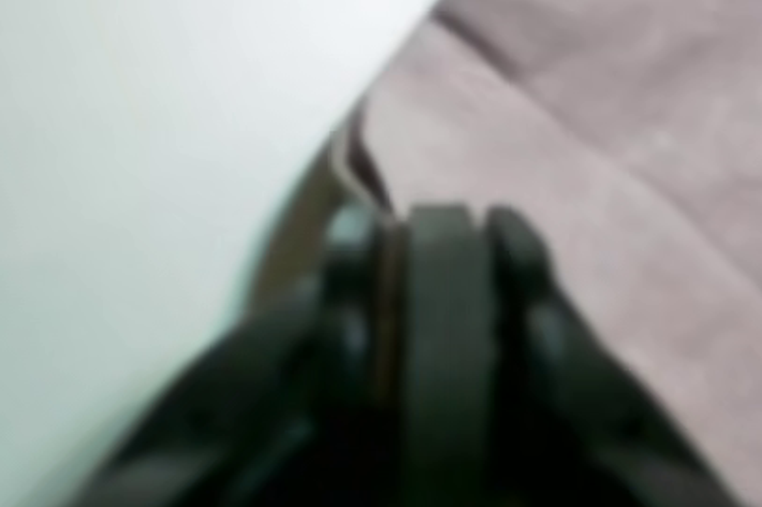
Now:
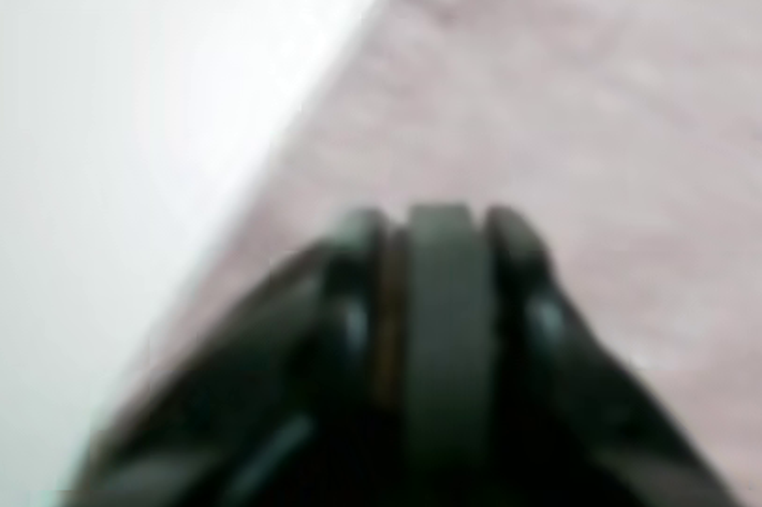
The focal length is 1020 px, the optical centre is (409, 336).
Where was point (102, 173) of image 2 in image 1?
out of view
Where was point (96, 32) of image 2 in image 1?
out of view
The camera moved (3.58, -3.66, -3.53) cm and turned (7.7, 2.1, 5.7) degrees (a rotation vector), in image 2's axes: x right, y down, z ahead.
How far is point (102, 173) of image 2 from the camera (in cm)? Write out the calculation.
Same point in image 1: out of view, so can't triangulate
Depth ~ 20.8 cm
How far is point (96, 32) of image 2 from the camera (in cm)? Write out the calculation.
Same point in image 1: out of view, so can't triangulate
Depth ~ 21.4 cm
